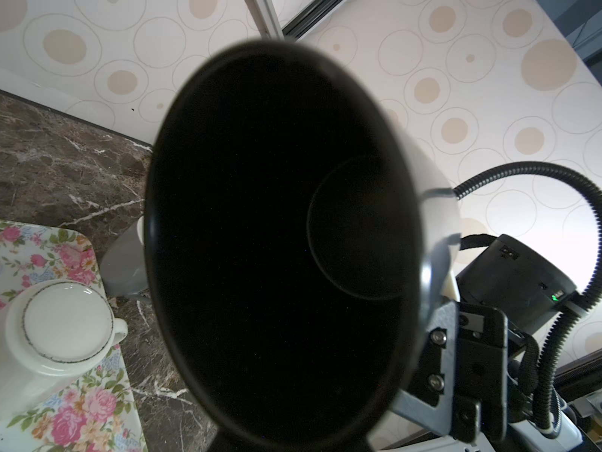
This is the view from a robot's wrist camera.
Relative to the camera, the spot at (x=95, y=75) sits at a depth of 0.461 m.
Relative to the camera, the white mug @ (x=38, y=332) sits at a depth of 0.184 m.
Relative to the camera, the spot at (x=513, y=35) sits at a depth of 0.604 m.
